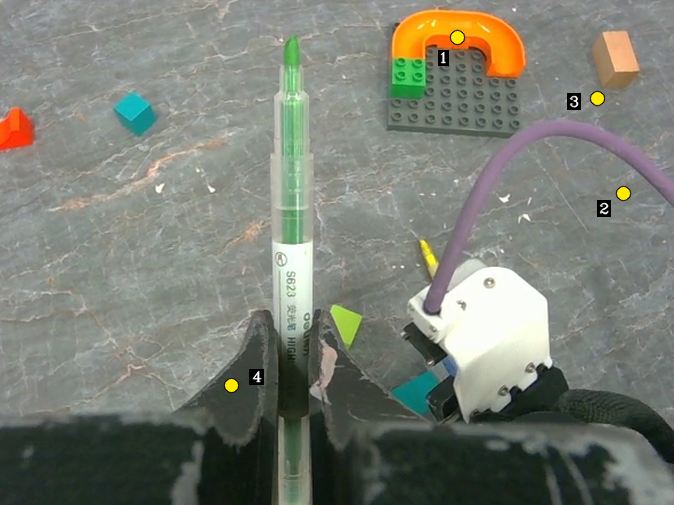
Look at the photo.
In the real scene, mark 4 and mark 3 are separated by 533 mm, point to point.
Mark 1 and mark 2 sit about 215 mm from each other.
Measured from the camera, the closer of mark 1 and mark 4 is mark 4.
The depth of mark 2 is 470 mm.
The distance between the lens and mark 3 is 508 mm.
